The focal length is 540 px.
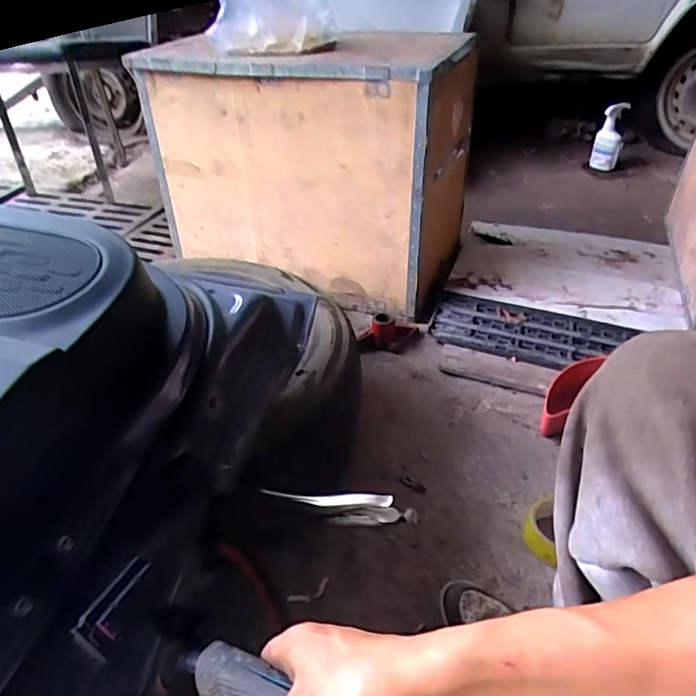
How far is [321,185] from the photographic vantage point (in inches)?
44.97

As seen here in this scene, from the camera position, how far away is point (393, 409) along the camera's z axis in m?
1.014

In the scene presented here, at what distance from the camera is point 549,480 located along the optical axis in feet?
2.985

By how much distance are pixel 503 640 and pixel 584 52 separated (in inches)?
72.39

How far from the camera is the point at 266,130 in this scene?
3.637ft

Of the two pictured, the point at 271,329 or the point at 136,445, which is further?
the point at 271,329

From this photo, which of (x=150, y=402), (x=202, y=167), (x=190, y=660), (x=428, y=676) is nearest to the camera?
(x=428, y=676)

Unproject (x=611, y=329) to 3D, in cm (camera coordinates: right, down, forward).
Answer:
(56.6, -3.9, 116.9)

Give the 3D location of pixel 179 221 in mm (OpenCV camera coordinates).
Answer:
(-422, -317, 1360)

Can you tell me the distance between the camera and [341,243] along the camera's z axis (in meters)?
1.222

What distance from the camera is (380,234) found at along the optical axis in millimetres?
1170

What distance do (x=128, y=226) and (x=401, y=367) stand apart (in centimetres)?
104.0

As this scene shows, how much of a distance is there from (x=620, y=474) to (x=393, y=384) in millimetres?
747

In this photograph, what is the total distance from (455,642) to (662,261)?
130.6 cm

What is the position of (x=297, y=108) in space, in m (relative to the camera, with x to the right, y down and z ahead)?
(-0.098, -0.461, 1.046)

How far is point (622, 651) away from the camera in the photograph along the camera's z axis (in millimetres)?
257

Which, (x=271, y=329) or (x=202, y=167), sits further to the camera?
(x=202, y=167)

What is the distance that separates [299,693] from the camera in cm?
28.6

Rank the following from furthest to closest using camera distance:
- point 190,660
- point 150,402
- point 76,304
point 150,402 → point 76,304 → point 190,660

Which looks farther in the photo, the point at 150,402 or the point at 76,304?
the point at 150,402

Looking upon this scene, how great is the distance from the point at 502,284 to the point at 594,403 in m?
0.959

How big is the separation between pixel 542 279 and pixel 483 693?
1160 millimetres

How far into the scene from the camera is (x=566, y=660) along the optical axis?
0.856ft
